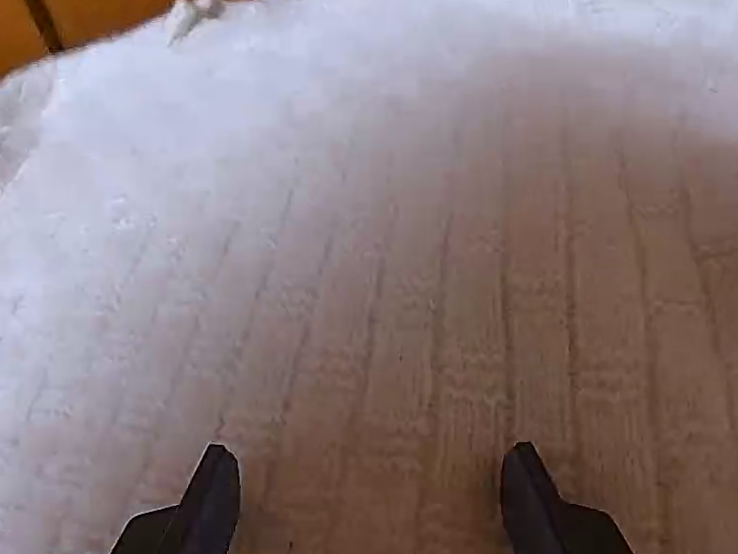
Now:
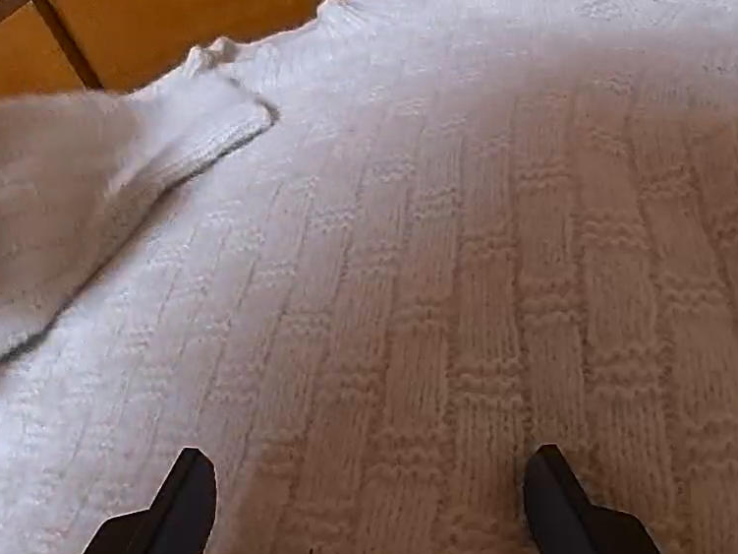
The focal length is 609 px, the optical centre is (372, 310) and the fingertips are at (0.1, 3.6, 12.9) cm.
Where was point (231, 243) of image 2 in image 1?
[208, 210]
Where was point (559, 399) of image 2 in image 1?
[544, 399]
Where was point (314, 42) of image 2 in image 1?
[305, 9]
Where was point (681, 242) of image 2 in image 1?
[667, 256]
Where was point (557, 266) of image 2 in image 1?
[546, 266]
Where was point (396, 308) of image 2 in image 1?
[381, 294]
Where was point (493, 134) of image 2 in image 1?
[487, 125]
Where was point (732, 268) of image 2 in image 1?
[715, 287]
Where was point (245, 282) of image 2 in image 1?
[222, 253]
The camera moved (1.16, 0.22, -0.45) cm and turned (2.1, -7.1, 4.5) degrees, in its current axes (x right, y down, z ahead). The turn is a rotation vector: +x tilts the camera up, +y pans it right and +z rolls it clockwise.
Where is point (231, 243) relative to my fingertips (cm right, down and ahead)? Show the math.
In image 1: (208, 210)
Lens distortion: too large to triangulate
Depth by eye ≈ 19.4 cm
Right of the camera = (x - centre x) × depth / focal length = (231 - 372) × 19.4 / 609 = -4.5 cm
Down from the camera = (y - centre y) × depth / focal length = (243 - 310) × 19.4 / 609 = -2.1 cm
Offset = (right, down, depth) - fingertips = (-4.5, -2.1, 19.4) - (0.1, 3.6, 12.9) = (-4.6, -5.7, 6.5) cm
If I closed now, would that point be between the fingertips? no
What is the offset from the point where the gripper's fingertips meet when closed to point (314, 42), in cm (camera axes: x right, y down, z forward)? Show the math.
In image 1: (305, 9)
Lens distortion: too large to triangulate
Depth by eye ≈ 29.0 cm
Right of the camera ≈ -3.0 cm
Down from the camera ≈ -13.7 cm
Offset = (right, down, depth) - fingertips = (-3.0, -13.7, 29.0) - (0.1, 3.6, 12.9) = (-3.1, -17.3, 16.1) cm
If I closed now, would that point be between the fingertips? no
